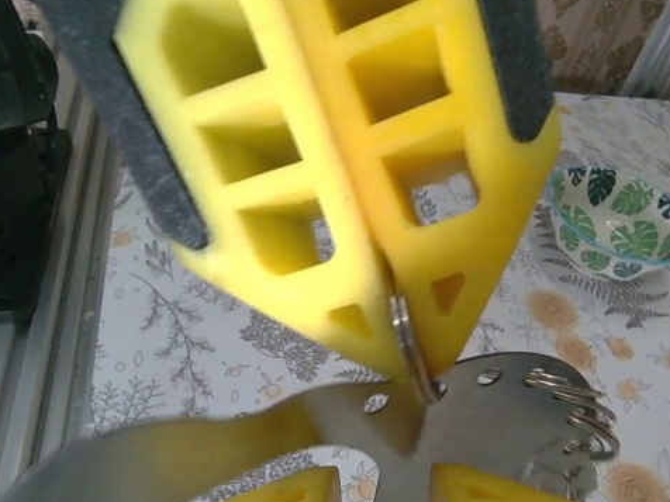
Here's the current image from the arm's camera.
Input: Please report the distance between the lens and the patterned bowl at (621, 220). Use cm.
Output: 47.2 centimeters
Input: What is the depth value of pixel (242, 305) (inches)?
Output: 14.9 inches
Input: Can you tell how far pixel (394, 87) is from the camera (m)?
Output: 0.072 meters
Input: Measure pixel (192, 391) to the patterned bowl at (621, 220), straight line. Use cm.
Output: 38.6 centimeters
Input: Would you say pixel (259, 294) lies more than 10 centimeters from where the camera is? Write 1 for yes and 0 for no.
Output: 0
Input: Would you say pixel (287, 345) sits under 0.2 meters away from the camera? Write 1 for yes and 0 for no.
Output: 0
